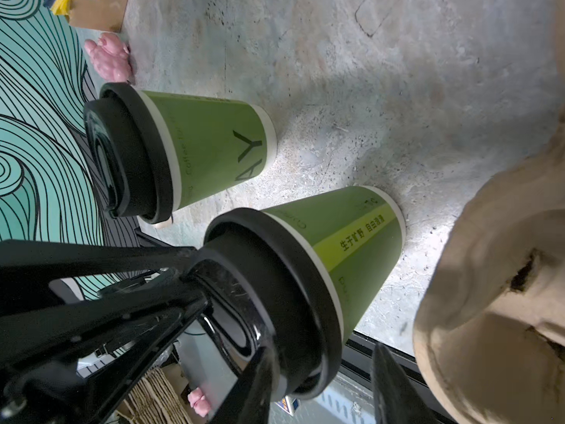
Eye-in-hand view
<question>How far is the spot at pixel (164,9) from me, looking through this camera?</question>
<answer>31.8 cm</answer>
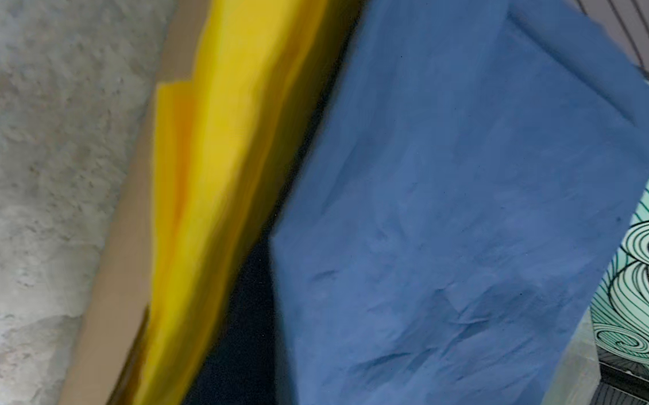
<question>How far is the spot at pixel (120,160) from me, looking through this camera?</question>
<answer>11.6 cm</answer>
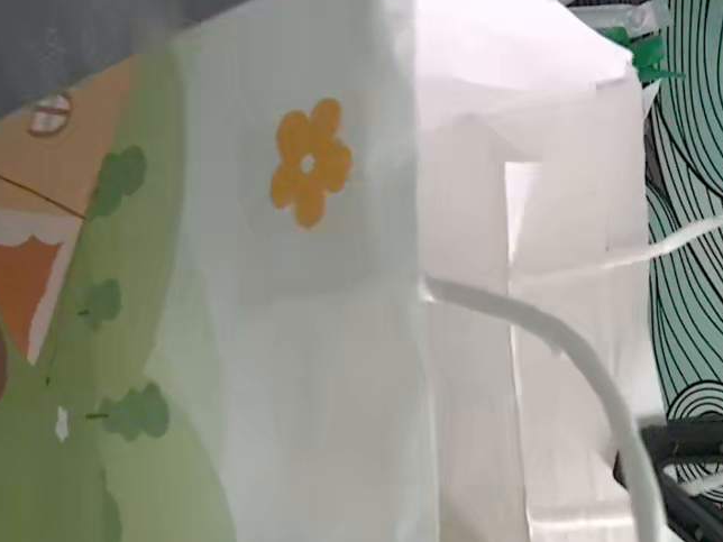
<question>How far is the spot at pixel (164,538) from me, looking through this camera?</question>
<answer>18.4 cm</answer>
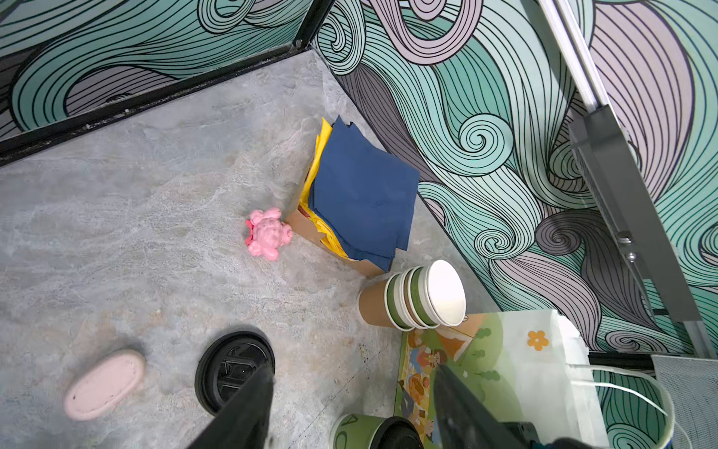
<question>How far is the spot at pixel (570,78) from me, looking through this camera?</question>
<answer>46.4 cm</answer>
